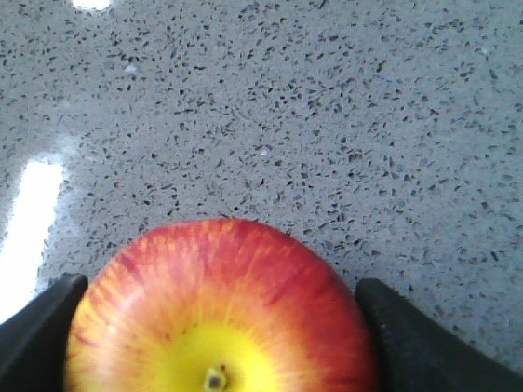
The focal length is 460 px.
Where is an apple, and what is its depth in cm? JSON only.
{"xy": [216, 327], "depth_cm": 8.7}
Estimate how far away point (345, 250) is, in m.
0.160
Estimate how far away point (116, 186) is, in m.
0.172
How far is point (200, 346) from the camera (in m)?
0.086
